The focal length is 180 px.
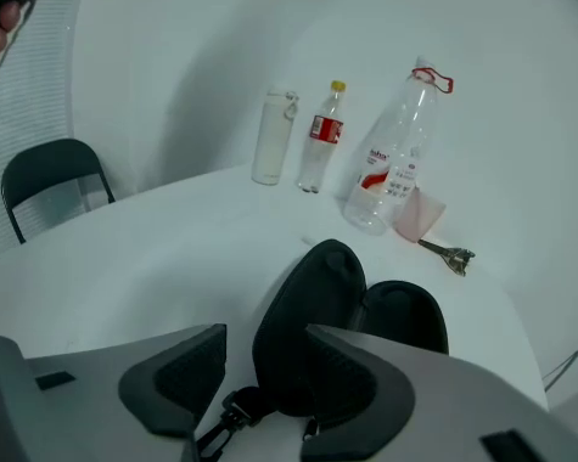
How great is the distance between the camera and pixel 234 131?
0.47 metres

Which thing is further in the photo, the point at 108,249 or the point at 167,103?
the point at 167,103

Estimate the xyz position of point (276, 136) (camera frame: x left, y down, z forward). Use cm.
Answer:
(2.1, -19.1, 34.9)

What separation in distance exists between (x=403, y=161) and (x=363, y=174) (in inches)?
2.78

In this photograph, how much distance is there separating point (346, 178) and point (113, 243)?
1.493 ft

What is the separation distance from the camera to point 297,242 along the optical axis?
26.6 cm

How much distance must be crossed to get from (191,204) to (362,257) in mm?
285

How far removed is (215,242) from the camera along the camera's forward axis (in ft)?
0.73

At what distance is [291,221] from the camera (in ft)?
1.01

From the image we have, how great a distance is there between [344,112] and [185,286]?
17.02 inches

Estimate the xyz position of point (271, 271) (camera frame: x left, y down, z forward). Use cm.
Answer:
(1.9, 4.8, 21.0)

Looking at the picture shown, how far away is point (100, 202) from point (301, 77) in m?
1.06

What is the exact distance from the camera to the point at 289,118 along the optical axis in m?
0.33

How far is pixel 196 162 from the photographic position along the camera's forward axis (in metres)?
0.57

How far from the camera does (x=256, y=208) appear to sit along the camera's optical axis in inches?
12.36

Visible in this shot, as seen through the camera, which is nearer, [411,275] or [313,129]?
[411,275]

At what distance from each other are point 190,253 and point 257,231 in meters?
0.10

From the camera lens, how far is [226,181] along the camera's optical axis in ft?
1.23

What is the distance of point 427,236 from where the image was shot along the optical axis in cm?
35.3

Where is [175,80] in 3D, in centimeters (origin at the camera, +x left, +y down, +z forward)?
(36.8, -52.2, 45.5)

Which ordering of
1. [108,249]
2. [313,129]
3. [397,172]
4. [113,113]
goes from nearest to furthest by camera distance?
[108,249], [397,172], [313,129], [113,113]

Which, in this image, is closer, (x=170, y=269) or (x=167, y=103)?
(x=170, y=269)

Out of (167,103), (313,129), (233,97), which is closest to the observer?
(313,129)
